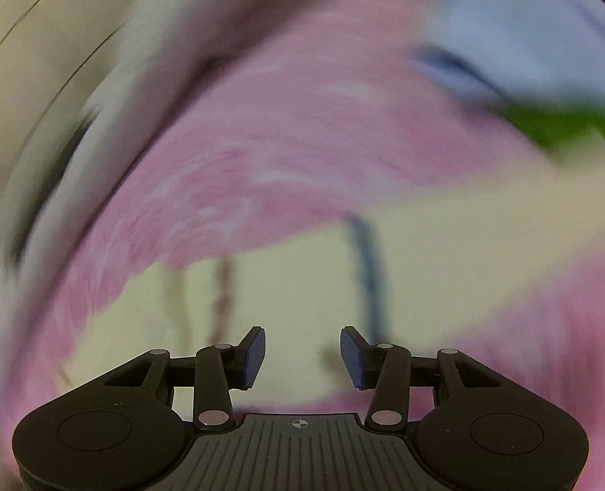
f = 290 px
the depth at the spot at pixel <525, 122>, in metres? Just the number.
0.184
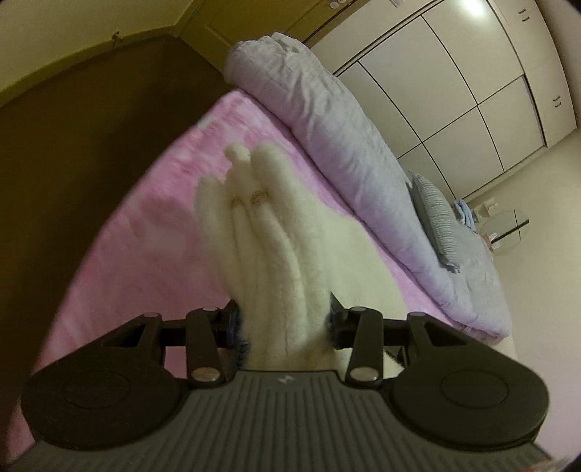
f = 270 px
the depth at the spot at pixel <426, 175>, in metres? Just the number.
2.174
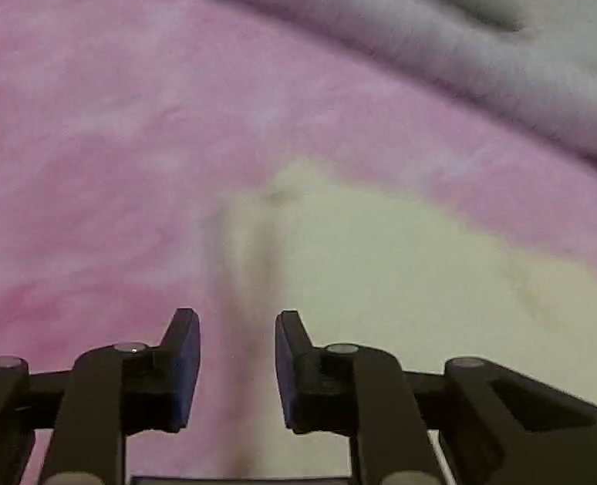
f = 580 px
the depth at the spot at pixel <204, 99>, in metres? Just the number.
0.460
